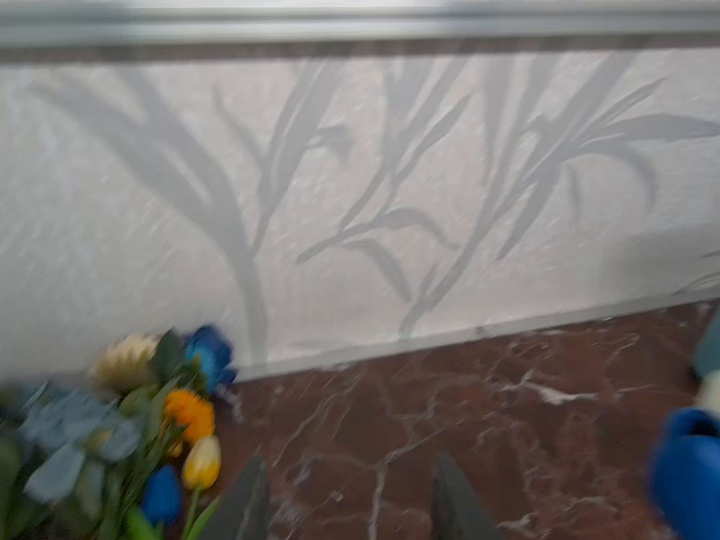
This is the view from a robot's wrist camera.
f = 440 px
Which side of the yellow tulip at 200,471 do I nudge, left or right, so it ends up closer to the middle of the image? left
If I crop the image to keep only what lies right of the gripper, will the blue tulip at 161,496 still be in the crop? no
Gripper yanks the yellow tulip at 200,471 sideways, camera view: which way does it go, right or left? right
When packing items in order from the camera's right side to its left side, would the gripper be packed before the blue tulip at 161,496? yes
